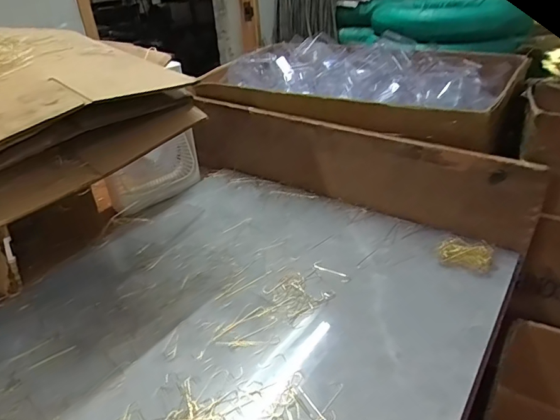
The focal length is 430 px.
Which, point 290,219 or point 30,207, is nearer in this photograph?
point 30,207

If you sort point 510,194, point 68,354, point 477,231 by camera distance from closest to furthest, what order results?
1. point 68,354
2. point 510,194
3. point 477,231

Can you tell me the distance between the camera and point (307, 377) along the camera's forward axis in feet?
1.591

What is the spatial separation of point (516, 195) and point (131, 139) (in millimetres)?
565

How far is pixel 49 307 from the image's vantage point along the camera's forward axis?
613 millimetres

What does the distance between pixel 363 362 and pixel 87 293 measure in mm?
414

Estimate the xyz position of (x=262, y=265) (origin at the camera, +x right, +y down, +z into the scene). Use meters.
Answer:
(-0.027, 0.087, 0.667)

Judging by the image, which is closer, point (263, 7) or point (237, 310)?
point (237, 310)

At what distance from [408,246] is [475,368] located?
235 mm

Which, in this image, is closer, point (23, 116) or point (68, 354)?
point (23, 116)

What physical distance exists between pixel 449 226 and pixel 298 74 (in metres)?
0.495

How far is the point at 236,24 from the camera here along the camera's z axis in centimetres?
171.0

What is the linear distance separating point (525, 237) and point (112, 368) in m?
0.629

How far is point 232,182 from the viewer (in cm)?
91.6

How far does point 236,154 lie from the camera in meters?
0.951

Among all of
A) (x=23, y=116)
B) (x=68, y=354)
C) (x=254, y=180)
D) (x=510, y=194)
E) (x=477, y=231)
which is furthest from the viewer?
(x=254, y=180)

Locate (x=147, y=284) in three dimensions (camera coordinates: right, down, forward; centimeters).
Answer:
(-19.8, 11.1, 64.0)

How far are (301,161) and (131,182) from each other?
1.127 ft

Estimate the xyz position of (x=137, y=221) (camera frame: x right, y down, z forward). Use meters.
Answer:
(-0.265, 0.020, 0.796)

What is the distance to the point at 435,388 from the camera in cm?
47.6

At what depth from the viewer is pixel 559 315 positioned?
729 millimetres

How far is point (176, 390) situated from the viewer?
0.480 metres

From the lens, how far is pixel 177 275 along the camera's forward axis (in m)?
0.655
